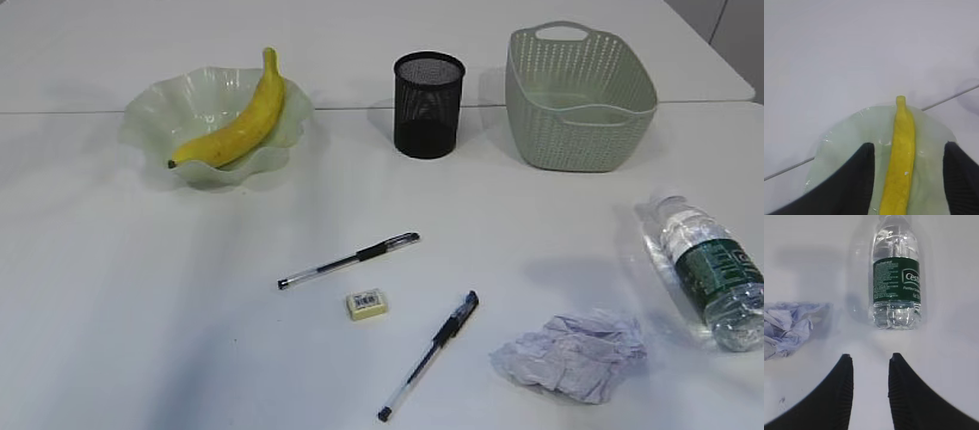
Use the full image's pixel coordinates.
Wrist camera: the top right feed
Seen from the wrist camera, the banana @ column 902, row 157 is offset from the fingertips by 0.7 centimetres to the left.
Seen from the wrist camera, the plate @ column 847, row 152 is offset from the fingertips by 9.5 centimetres to the left.
To be level with the plate @ column 847, row 152, the gripper must still advance 19.5 centimetres.
Moving straight along its axis, the tool tip reaches the level of the banana @ column 902, row 157 after 16.8 centimetres.
